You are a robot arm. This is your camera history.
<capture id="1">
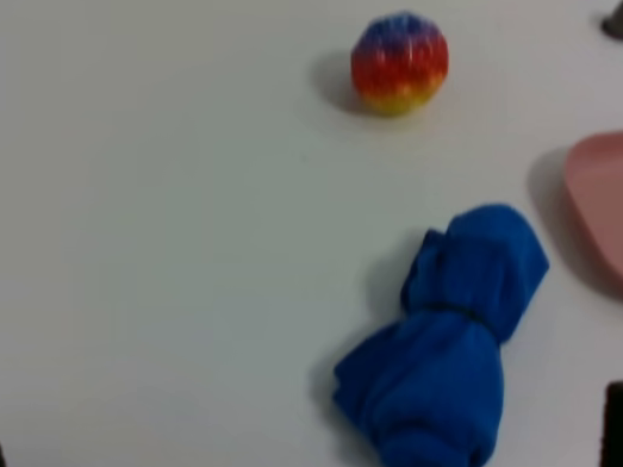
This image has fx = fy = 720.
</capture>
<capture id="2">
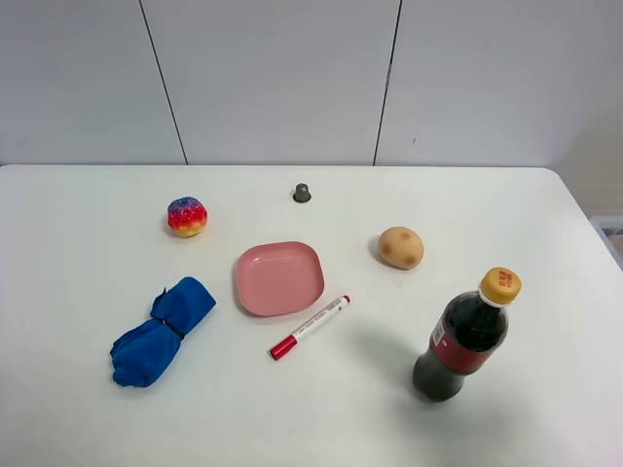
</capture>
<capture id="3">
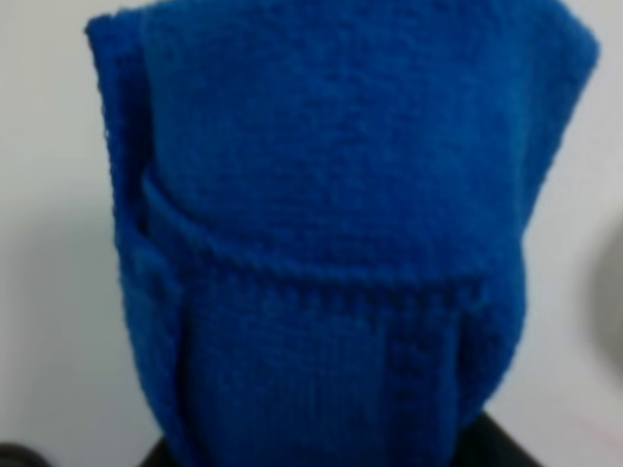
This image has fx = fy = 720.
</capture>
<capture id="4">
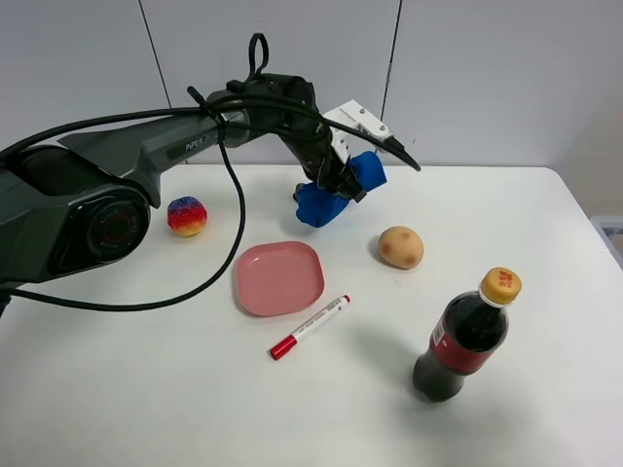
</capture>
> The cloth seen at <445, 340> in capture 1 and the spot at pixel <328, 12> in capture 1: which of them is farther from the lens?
the spot at pixel <328, 12> in capture 1
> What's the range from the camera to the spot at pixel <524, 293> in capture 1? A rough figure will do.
40 centimetres
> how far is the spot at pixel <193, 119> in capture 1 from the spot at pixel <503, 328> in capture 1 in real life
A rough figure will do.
27 centimetres
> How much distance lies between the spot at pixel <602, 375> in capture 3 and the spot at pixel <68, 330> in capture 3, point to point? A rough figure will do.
16 centimetres
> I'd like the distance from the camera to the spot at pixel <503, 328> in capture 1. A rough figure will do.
39 centimetres
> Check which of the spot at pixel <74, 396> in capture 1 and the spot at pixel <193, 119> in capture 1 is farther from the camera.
the spot at pixel <193, 119> in capture 1
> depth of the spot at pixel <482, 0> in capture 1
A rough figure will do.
67 centimetres
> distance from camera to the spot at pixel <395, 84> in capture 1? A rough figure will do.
53 centimetres
